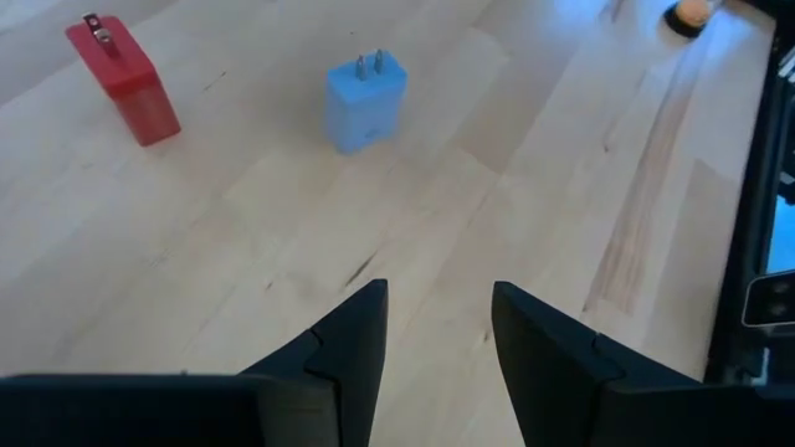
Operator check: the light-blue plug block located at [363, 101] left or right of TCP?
Going by the photo, left.
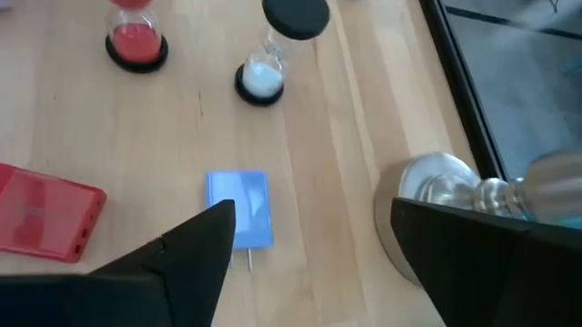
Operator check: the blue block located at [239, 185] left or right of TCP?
Going by the photo, left.
